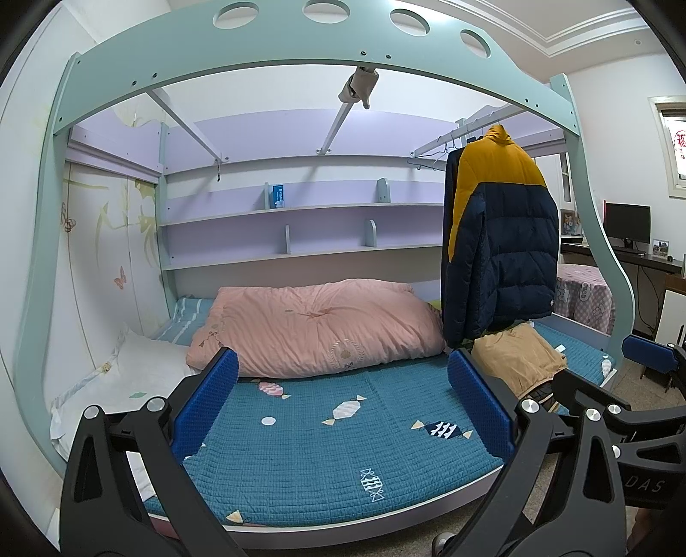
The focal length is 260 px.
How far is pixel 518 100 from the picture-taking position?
534mm

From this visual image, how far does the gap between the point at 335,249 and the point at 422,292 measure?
0.60 meters

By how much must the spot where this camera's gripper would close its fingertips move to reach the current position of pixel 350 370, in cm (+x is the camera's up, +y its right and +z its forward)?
(-29.7, 2.6, 77.5)

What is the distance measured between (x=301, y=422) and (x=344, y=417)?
12.1 cm

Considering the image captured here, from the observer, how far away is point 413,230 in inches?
57.46

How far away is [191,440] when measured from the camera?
7.0 centimetres

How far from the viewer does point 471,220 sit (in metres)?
0.69

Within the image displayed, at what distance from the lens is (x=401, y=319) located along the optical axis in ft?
3.01

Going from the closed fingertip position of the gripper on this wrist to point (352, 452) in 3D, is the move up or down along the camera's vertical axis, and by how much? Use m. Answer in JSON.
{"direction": "down", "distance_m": 0.377}

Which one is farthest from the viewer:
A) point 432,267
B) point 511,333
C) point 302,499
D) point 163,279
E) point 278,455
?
point 432,267

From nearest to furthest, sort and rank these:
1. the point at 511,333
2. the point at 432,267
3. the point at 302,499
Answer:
the point at 302,499 < the point at 511,333 < the point at 432,267

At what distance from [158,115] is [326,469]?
5.529 ft

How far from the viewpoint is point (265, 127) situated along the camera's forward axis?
1198 mm

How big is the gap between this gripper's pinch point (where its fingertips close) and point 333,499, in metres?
0.48

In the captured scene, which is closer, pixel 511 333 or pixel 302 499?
pixel 302 499

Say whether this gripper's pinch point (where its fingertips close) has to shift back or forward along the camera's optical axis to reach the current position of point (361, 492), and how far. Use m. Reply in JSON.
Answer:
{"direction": "forward", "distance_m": 0.273}

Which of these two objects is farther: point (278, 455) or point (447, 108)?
point (447, 108)

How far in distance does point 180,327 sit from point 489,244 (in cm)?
132.8

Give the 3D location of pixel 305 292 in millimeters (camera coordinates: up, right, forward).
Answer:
(-63, -164, 1152)

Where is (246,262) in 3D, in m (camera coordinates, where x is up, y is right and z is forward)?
(0.083, -0.513, 1.332)

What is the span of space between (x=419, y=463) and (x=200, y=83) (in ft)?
6.37

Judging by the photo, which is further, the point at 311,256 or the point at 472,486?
the point at 311,256

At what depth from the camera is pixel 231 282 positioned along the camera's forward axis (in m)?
1.34

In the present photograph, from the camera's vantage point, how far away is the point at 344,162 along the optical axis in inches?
53.28

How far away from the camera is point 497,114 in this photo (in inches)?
27.66

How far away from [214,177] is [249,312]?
0.79 m

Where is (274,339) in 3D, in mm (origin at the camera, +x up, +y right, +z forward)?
(-205, -232, 852)
